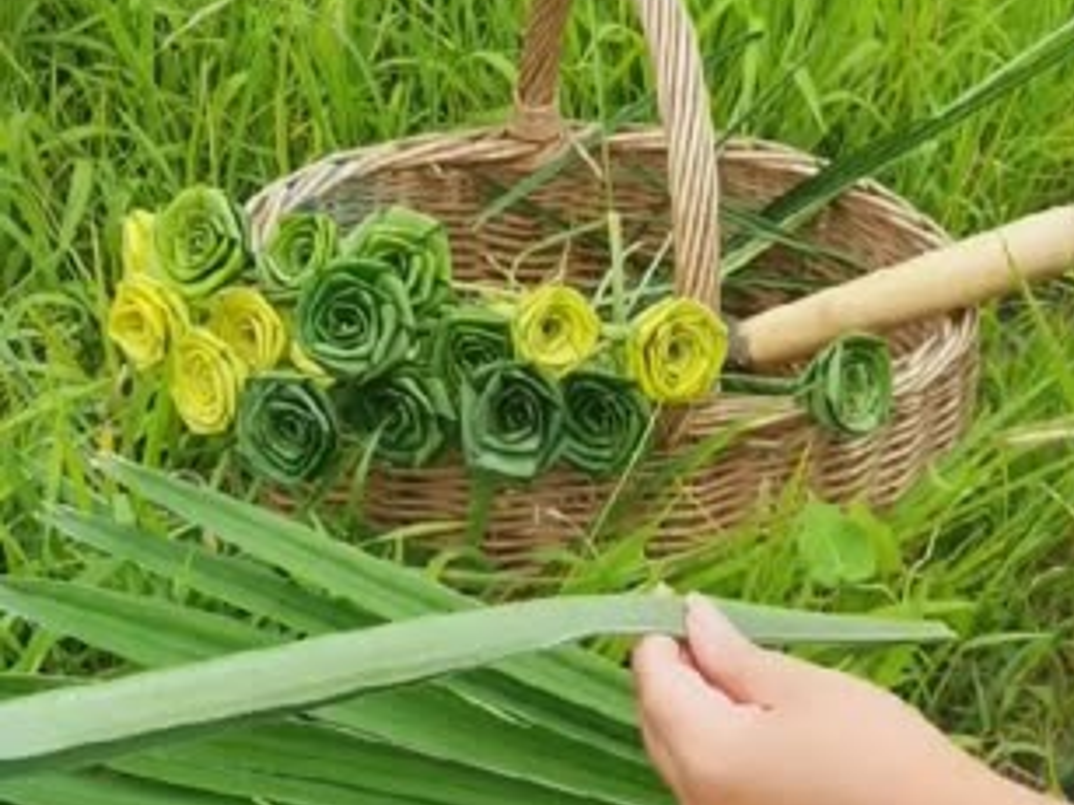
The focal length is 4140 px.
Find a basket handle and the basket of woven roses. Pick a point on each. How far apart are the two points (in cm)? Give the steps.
Basket handle: pixel (666, 78), depth ~ 195.4 cm
Basket of woven roses: pixel (537, 313), depth ~ 193.7 cm
Difference in the image plane ~ 12.9 cm
Depth difference = 195.4 - 193.7 = 1.7 cm
Straight-line distance = sqrt(difference in the image plane**2 + depth difference**2) = sqrt(12.9**2 + 1.7**2) = 13.0 cm
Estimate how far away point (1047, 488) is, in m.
2.03
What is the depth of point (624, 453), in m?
1.95
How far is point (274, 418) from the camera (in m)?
1.92
